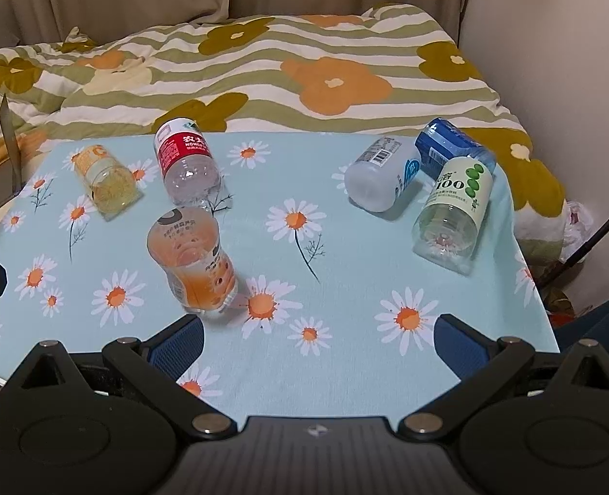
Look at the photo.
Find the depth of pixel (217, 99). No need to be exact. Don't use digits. Eighty-one centimetres.
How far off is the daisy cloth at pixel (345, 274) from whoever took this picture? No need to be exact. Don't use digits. Thirty-four centimetres.
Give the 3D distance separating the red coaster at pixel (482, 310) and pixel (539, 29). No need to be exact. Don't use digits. No red coaster in this image.
